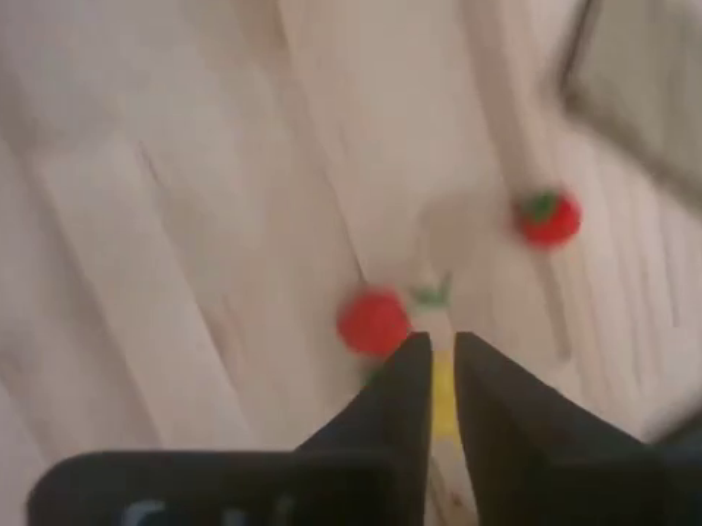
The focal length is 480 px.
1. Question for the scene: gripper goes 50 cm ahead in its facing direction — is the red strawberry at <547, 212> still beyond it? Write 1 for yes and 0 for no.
0
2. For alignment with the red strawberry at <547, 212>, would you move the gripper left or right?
Right.
